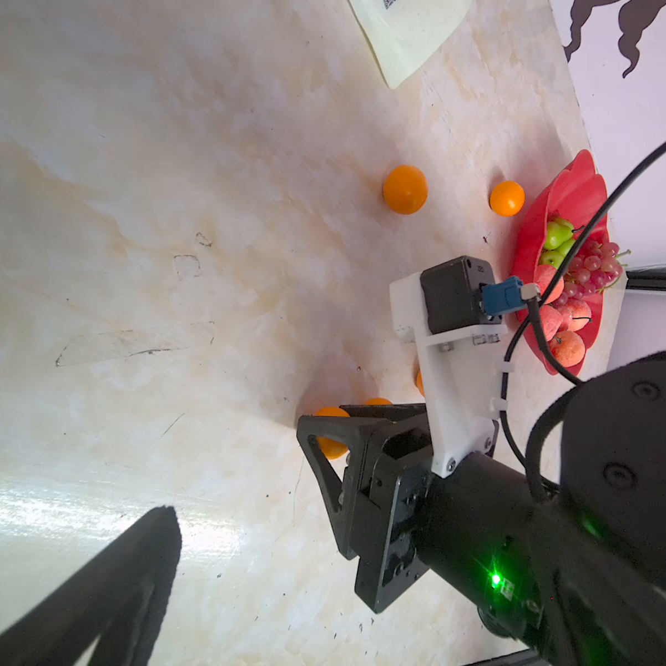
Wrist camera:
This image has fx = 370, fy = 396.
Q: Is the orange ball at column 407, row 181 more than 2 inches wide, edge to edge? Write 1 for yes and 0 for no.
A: 0
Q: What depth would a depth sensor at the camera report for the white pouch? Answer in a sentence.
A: The estimated depth of the white pouch from the camera is 10.3 inches.
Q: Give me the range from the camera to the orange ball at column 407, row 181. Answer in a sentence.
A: In this image, the depth of the orange ball at column 407, row 181 is roughly 10.4 inches.
